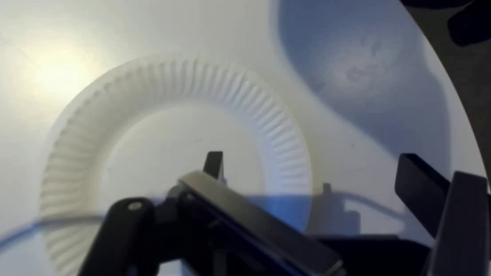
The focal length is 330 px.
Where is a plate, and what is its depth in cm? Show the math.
Position in the image: (178, 106)
Edge pixels: (51, 132), (305, 145)
Apparent size = sqrt((305 - 51)^2 + (145 - 132)^2) = 254 px
Actual size ≈ 21.4 cm
Depth = focal length * actual size / apparent size = 330 * 21.4 / 254 = 27.8 cm
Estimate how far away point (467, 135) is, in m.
0.39
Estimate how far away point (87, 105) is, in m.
0.26
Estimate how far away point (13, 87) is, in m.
0.24
